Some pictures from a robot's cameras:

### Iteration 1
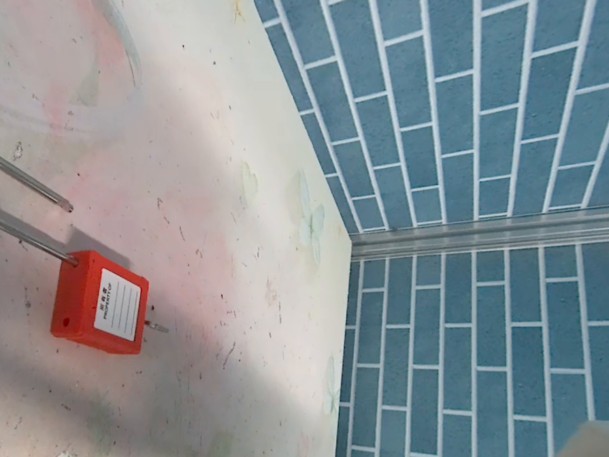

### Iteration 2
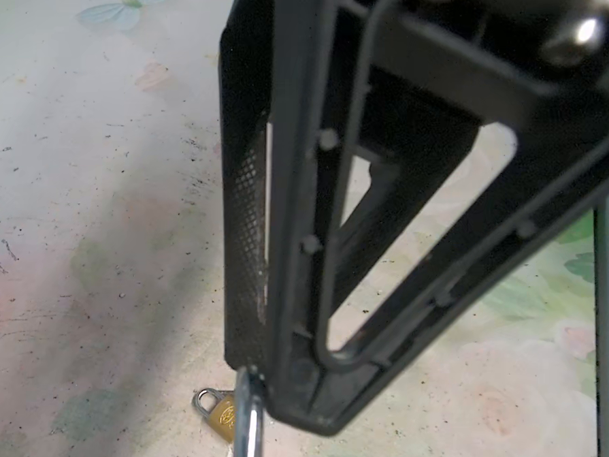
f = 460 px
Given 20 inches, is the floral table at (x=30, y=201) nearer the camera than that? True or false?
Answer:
true
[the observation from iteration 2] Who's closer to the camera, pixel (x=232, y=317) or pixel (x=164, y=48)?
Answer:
pixel (x=232, y=317)
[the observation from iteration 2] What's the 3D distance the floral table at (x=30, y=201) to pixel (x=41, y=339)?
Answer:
~5.3 inches
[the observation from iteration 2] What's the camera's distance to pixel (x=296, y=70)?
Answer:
~2.9 inches
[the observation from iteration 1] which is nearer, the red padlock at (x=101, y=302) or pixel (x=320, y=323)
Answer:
the red padlock at (x=101, y=302)
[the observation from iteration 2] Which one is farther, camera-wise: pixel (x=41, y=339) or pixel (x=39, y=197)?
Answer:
pixel (x=39, y=197)
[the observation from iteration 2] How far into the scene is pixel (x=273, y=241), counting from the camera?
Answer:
~3.2 inches
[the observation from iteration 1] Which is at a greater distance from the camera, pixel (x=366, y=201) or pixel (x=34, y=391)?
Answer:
pixel (x=366, y=201)
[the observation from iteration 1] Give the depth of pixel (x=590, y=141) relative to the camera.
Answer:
~26.6 inches
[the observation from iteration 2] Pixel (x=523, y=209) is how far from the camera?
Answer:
~3.4 inches
